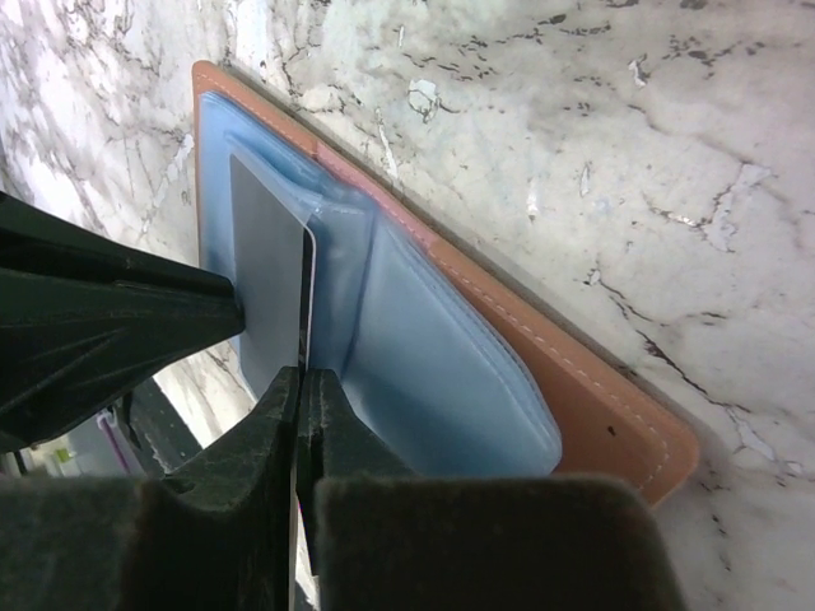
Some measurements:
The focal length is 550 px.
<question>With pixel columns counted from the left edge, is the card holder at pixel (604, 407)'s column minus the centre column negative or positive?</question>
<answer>positive</answer>
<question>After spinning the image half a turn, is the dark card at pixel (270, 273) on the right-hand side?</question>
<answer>yes</answer>
